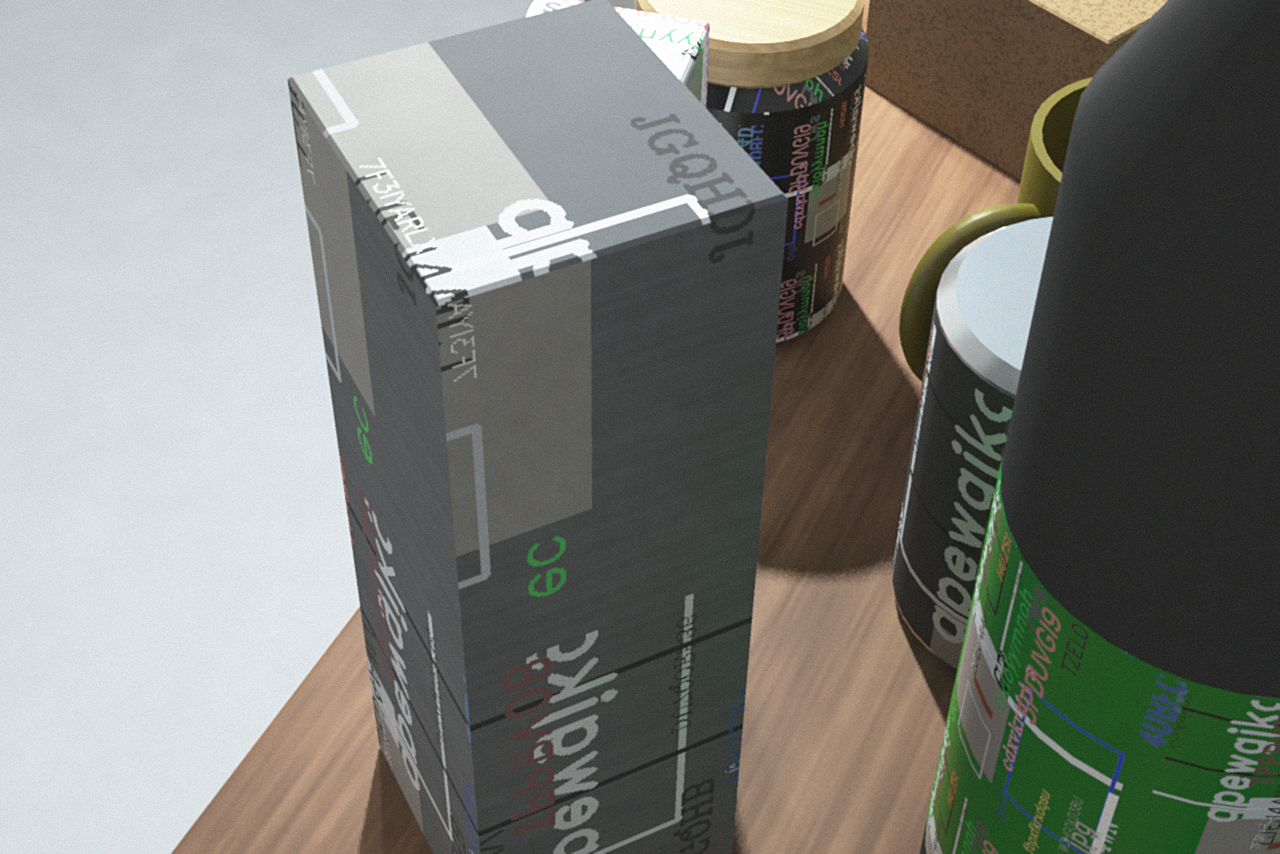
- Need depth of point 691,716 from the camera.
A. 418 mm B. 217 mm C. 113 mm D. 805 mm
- A
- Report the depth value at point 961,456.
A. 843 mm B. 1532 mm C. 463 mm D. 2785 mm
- C
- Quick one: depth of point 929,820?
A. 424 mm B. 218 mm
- A
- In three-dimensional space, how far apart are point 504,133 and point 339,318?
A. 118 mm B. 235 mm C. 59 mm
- C
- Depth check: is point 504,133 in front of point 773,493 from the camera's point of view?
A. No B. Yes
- B
